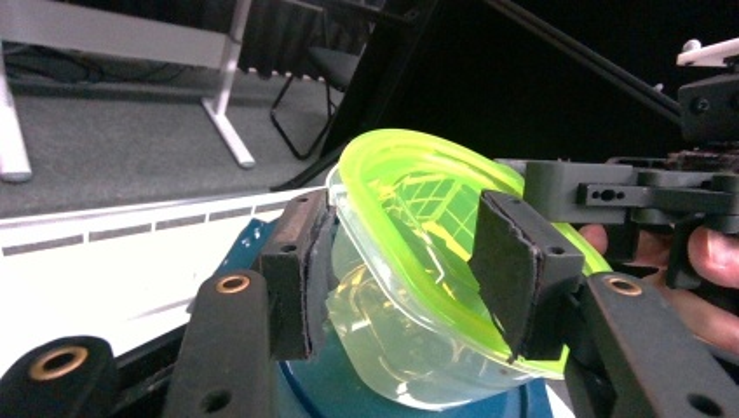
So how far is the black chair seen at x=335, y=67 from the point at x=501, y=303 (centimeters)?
173.5 cm
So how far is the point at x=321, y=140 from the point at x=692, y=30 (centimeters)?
142.5 cm
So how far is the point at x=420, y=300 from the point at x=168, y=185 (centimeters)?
148.2 cm
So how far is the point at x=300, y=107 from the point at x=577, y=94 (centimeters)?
153.0 cm
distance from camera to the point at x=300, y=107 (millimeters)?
2191 mm
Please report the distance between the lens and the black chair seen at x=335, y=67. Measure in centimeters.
168.7 cm
